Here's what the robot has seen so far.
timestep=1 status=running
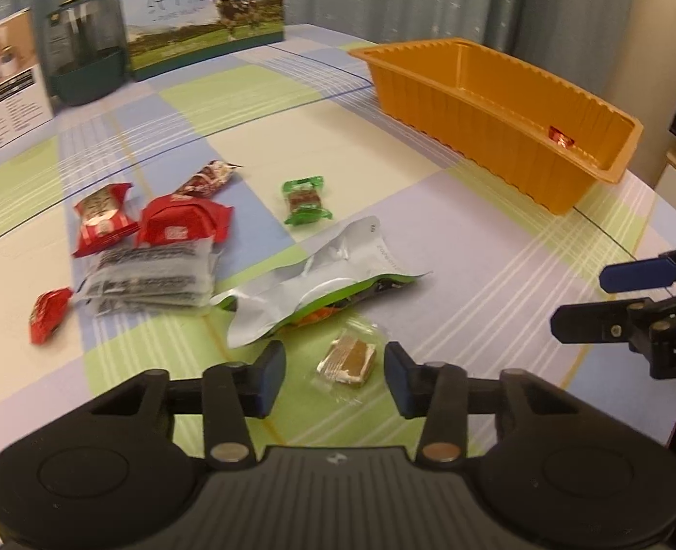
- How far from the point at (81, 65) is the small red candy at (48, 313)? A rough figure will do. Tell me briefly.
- Roughly 42 cm in a straight line.
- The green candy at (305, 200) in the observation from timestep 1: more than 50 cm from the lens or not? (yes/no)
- No.
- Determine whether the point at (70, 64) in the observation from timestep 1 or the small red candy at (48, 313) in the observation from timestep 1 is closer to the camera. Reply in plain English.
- the small red candy at (48, 313) in the observation from timestep 1
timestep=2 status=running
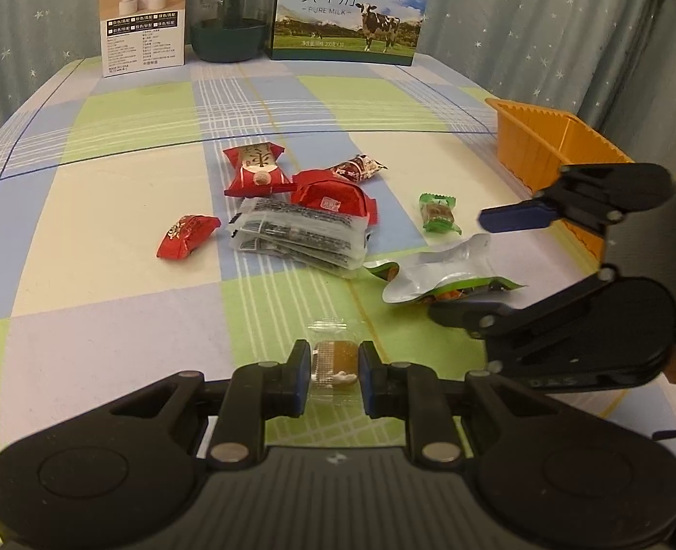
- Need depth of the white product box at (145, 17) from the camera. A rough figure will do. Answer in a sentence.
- That's 36 cm.
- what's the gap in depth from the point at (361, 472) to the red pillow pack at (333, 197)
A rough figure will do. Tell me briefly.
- Around 19 cm, I think.
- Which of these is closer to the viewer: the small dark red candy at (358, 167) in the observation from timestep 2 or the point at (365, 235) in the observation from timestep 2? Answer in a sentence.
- The nearer one is the point at (365, 235) in the observation from timestep 2.
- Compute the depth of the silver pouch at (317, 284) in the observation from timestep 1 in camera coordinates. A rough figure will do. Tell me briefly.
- About 18 cm.
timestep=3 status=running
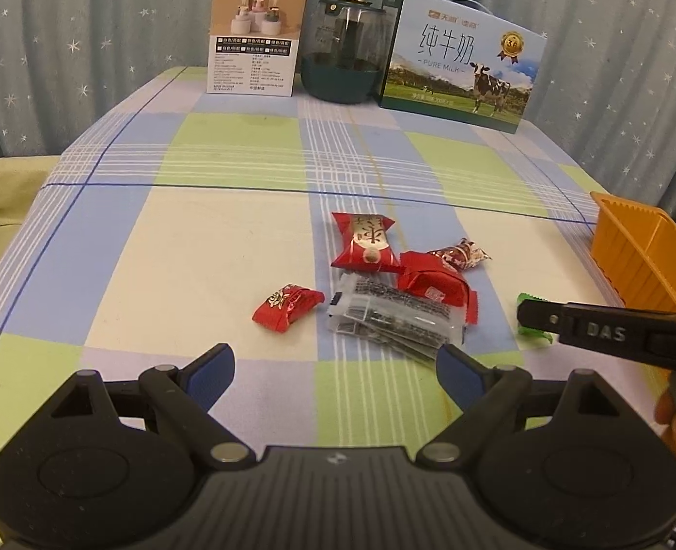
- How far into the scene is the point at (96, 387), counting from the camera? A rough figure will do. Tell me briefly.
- 8 cm, roughly.
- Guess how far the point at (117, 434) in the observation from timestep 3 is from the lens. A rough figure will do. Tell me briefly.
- Roughly 6 cm from the viewpoint.
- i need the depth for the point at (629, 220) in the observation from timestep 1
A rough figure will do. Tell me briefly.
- About 26 cm from the camera.
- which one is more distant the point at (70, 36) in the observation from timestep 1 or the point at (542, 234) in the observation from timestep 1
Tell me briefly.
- Probably the point at (70, 36) in the observation from timestep 1.
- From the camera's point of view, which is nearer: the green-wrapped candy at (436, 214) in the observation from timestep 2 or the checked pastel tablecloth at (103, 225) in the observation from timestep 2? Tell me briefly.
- Should be the checked pastel tablecloth.
